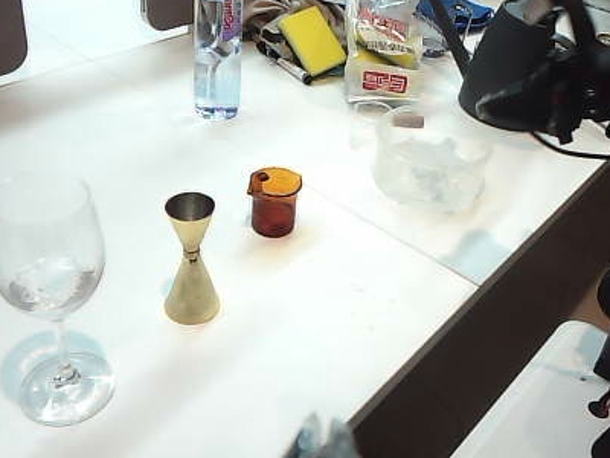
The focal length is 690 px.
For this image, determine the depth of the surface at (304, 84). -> 1.108 meters.
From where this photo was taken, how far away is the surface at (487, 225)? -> 0.854 meters.
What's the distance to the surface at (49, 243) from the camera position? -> 0.498 meters.
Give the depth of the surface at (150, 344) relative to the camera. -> 0.675 meters.
